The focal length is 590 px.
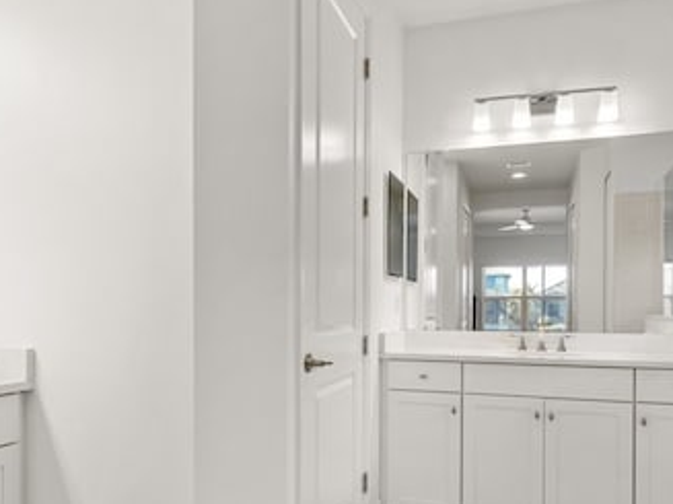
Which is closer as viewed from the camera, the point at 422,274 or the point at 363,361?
the point at 363,361

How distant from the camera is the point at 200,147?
164 cm

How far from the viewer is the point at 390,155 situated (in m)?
3.11

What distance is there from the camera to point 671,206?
2983 millimetres

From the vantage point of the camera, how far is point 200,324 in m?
1.59

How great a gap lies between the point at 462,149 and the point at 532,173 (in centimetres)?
40

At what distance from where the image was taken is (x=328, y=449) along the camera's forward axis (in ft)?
6.90

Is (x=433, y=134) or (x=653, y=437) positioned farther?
(x=433, y=134)

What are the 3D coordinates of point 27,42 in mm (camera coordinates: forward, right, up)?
(1832, -934, 625)

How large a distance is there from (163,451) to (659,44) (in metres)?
3.04

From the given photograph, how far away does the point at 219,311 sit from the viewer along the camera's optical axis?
5.32 feet

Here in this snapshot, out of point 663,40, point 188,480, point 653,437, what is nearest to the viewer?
point 188,480

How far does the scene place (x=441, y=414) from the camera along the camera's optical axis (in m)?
2.80

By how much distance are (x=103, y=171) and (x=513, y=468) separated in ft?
7.08

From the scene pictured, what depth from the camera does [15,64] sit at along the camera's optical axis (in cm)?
183

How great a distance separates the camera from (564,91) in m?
3.21

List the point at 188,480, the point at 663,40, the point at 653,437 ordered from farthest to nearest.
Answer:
1. the point at 663,40
2. the point at 653,437
3. the point at 188,480

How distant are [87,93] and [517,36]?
2.41m

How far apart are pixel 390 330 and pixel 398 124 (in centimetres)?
114

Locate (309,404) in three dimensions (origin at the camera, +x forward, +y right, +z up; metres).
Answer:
(1.91, -0.09, -0.51)

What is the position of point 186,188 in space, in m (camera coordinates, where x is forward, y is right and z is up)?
(1.63, -0.41, 0.17)

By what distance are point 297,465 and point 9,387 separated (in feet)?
2.87

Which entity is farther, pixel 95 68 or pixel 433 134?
pixel 433 134
